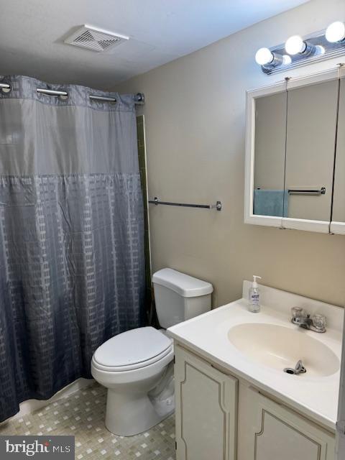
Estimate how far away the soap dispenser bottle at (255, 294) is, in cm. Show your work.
Opposite edges: (255, 275), (253, 312)
Real size ~ 18.9 cm
Size in the image = sqrt((255 - 253)**2 + (312 - 275)**2) = 37 px
Focal length ~ 320 px
Depth = focal length * real size / size in the image = 320 * 18.9 / 37 = 163.5 cm
